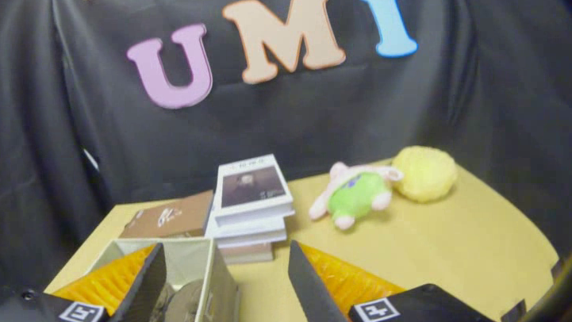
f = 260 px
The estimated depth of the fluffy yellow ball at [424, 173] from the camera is 23.2 inches.
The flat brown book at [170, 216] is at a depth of 24.0 inches.
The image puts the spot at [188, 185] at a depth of 39.8 inches.
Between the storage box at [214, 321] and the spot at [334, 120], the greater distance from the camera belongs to the spot at [334, 120].
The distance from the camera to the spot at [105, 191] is 36.8 inches.
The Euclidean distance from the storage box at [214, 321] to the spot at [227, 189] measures 16.3 inches.
